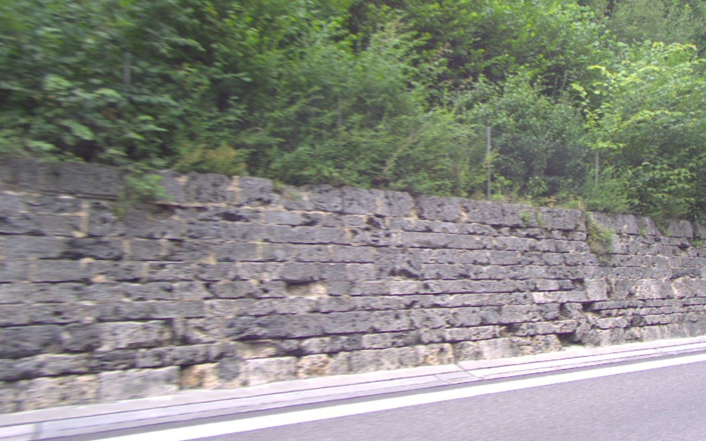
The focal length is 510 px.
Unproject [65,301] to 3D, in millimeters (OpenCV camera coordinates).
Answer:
(-2677, 742, 5062)

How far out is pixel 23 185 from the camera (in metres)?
5.19

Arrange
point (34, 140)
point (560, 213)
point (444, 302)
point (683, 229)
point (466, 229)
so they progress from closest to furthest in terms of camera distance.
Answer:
point (34, 140) < point (444, 302) < point (466, 229) < point (560, 213) < point (683, 229)

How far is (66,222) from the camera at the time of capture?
532 cm

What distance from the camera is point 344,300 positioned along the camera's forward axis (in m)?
6.25

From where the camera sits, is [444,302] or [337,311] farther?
[444,302]

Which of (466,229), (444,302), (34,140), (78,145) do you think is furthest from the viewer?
(466,229)

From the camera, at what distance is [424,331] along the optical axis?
660 centimetres

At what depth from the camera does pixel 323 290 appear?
6123 mm

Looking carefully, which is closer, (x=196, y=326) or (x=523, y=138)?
(x=196, y=326)

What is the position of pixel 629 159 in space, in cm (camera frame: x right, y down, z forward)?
(584, -126, 1044)

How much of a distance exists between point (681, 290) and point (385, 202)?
6.70 meters

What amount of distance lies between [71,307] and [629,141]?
9.83 metres

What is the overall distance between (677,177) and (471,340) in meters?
6.42

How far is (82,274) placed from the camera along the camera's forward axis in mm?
5167

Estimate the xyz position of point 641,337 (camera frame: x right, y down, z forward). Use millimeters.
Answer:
(5068, 1957, 8455)

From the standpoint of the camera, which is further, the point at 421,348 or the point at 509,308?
the point at 509,308

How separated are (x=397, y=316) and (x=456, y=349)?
1013 millimetres

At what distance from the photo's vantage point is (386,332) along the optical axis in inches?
251

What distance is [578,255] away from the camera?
27.4 feet

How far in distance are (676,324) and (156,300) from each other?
8.92 metres

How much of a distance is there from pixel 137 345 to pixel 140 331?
5.1 inches

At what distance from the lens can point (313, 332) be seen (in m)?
5.92
